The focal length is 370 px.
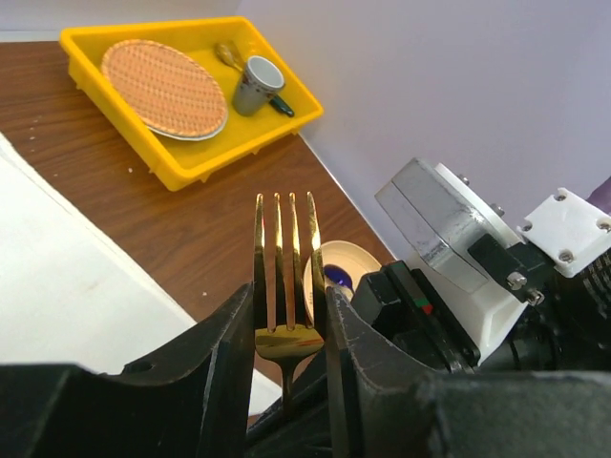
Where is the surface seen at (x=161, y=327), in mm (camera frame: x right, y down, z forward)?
(-172, 110, 424)

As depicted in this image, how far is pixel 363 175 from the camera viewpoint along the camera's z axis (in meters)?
0.772

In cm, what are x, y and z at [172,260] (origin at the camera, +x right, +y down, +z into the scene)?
(-17.7, 3.5, 47.1)

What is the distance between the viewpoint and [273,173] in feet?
2.141

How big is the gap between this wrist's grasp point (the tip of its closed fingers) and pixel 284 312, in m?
0.015

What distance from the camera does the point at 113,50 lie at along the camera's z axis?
1.660 ft

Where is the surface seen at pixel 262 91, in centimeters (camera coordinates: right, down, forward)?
(-8.2, -23.4, 61.5)

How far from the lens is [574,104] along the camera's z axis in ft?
1.747

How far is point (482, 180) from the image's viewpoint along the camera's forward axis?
64.5cm

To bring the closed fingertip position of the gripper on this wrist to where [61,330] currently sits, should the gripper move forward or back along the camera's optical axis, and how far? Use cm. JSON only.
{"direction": "forward", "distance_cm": 22.0}

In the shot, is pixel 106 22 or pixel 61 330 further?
pixel 106 22

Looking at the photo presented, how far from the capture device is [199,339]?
9.0 centimetres

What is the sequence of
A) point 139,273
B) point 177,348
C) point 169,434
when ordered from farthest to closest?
point 139,273, point 177,348, point 169,434

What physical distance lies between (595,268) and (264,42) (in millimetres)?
710

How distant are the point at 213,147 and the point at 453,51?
413 mm

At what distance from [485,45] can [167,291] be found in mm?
578

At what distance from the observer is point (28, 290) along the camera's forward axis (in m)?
0.367

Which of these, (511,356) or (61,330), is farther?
(61,330)

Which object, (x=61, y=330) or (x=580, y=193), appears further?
(x=580, y=193)

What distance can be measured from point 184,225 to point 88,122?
186 mm

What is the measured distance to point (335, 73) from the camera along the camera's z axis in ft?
2.339

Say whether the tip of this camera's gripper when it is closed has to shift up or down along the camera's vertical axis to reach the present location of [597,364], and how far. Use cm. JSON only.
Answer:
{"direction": "down", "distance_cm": 3.9}

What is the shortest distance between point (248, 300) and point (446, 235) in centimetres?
7.0

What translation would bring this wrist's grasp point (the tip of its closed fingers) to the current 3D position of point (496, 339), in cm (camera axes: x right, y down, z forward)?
(8.8, 2.2, 1.2)

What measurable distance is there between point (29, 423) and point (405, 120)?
2.329 ft

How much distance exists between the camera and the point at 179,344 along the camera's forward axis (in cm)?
8.7

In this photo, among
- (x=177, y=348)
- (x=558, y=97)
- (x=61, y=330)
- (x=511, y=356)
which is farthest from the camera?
(x=558, y=97)
